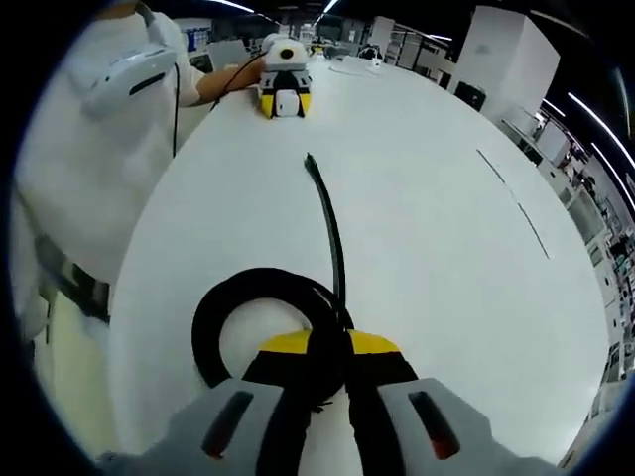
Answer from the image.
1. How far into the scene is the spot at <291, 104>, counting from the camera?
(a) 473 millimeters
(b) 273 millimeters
(b) 273 millimeters
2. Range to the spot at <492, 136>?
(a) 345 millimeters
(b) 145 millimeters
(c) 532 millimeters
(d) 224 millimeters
(c) 532 millimeters
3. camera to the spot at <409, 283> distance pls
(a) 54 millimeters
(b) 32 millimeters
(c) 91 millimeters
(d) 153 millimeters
(d) 153 millimeters
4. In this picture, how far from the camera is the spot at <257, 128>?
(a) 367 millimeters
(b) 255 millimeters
(b) 255 millimeters
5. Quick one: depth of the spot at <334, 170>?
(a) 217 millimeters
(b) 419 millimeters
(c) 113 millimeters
(a) 217 millimeters
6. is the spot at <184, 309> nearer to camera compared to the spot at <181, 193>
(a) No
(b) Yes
(b) Yes
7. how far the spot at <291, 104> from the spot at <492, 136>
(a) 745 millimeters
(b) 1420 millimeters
(a) 745 millimeters
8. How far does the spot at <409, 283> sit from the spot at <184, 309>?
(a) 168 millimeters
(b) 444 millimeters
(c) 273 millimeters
(a) 168 millimeters
